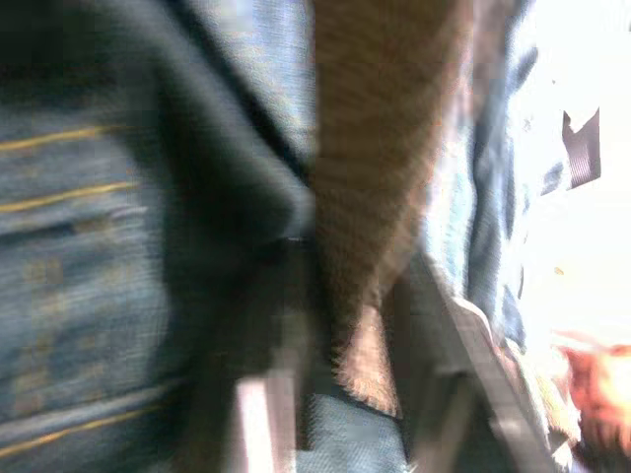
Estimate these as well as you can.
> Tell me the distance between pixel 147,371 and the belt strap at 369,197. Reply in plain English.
Straight-line distance, pixel 147,371 to the belt strap at 369,197: 5.1 cm.
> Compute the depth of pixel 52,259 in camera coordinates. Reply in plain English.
From the viewpoint of this photo, pixel 52,259 is 6.5 cm away.
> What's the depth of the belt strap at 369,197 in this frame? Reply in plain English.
From the viewpoint of this photo, the belt strap at 369,197 is 5.9 cm away.
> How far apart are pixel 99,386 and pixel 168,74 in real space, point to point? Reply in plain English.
Going straight from pixel 99,386 to pixel 168,74 covers 5.7 cm.
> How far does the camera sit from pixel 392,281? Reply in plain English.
The z-distance from the camera to pixel 392,281 is 7.1 cm.
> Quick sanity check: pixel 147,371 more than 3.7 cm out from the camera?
yes
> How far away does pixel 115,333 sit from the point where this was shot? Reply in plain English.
The estimated depth of pixel 115,333 from the camera is 6.9 cm.
